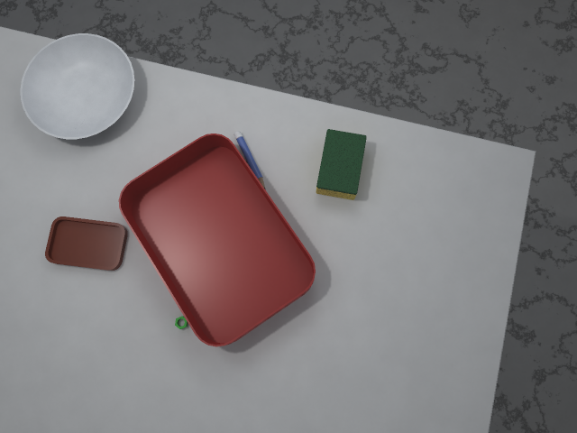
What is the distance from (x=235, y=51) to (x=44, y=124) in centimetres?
111.3

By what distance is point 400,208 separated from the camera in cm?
71.7

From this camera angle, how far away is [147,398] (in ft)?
2.197

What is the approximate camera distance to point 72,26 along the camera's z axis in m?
1.774

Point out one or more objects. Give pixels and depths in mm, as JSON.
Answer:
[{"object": "bowl", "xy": [77, 86], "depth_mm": 770}, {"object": "marker", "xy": [249, 157], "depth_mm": 729}]

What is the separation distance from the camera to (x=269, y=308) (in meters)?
0.688

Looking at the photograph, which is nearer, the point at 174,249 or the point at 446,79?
the point at 174,249

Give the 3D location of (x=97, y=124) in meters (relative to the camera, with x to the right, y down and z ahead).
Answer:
(-0.294, -0.141, 0.748)

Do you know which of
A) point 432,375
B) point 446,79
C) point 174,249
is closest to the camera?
point 432,375

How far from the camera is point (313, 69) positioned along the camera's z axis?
1.712 metres

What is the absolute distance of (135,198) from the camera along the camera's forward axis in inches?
28.68

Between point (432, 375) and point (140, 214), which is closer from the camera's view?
point (432, 375)

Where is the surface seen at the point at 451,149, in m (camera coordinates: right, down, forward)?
(0.247, -0.102, 0.735)

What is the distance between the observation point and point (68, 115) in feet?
2.491

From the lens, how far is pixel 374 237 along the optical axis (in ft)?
2.327

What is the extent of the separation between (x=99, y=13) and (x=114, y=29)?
0.293 ft

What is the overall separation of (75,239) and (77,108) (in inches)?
8.21

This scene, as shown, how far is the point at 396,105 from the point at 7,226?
1299 mm
